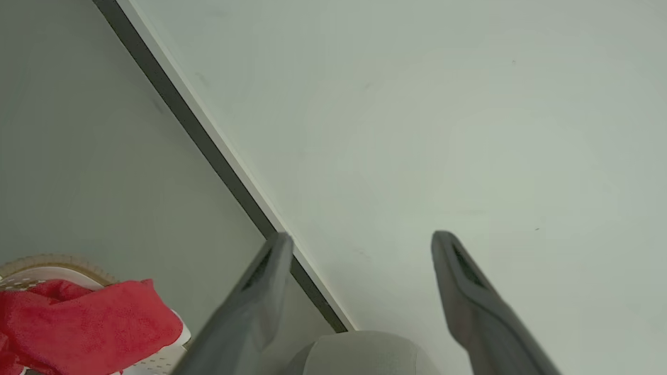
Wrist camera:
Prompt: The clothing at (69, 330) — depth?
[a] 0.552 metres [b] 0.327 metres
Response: [b] 0.327 metres

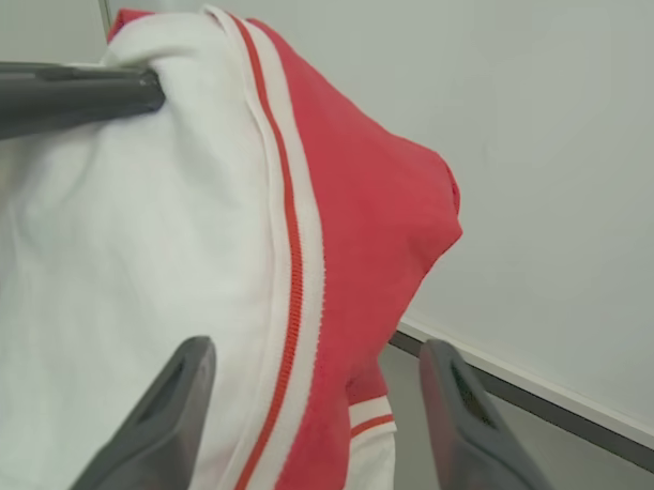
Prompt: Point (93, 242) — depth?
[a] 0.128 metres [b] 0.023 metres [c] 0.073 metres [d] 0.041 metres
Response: [a] 0.128 metres

